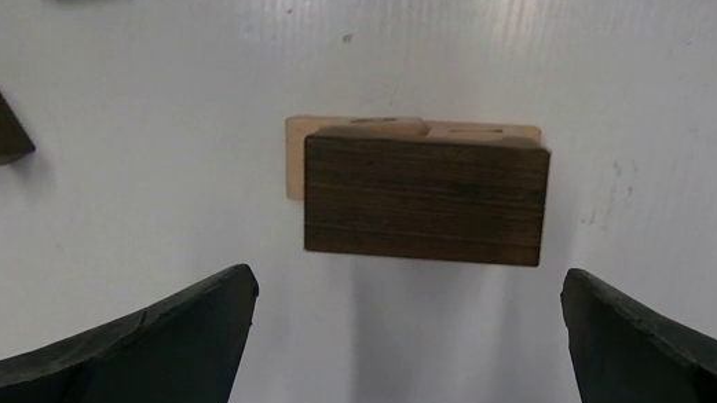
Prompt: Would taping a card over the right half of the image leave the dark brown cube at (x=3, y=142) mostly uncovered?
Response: Yes.

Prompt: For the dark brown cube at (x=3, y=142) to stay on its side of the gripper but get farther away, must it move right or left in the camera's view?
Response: Left.

